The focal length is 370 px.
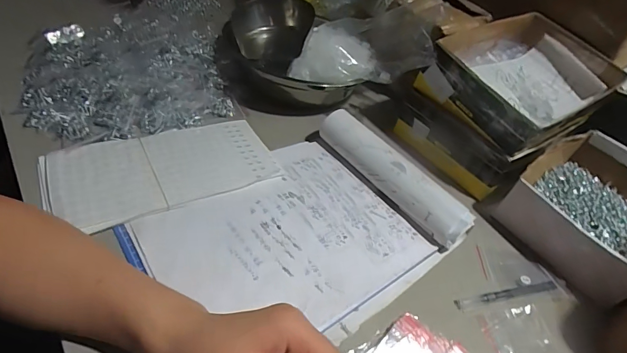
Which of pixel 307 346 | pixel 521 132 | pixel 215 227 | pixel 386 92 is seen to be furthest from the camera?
pixel 386 92

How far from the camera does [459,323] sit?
36.4 centimetres

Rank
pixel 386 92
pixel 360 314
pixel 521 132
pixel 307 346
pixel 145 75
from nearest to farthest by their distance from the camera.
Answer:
1. pixel 307 346
2. pixel 360 314
3. pixel 521 132
4. pixel 145 75
5. pixel 386 92

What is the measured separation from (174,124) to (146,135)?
40 mm

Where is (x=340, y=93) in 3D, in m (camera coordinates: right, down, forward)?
(0.044, -0.135, 0.598)

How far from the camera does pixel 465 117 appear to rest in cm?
49.2

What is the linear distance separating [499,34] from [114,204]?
594mm

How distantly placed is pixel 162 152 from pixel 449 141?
1.267 feet

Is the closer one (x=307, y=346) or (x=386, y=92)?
(x=307, y=346)

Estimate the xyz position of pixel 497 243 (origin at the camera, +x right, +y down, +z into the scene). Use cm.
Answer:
(22.2, 8.0, 44.2)

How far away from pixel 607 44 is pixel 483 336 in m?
0.502

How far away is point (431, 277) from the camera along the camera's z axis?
390mm

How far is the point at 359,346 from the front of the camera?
1.067 feet

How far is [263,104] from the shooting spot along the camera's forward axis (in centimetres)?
58.4

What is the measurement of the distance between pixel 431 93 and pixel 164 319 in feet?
1.439

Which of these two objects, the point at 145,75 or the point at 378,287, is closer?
the point at 378,287

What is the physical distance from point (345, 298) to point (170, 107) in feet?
1.164

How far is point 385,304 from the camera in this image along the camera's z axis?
1.173 ft

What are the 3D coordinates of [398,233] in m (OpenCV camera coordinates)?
(0.097, 0.065, 0.417)

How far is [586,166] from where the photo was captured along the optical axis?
0.584m

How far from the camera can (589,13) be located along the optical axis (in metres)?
0.574

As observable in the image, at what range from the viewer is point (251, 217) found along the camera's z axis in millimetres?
407

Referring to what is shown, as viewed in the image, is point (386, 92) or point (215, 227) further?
point (386, 92)
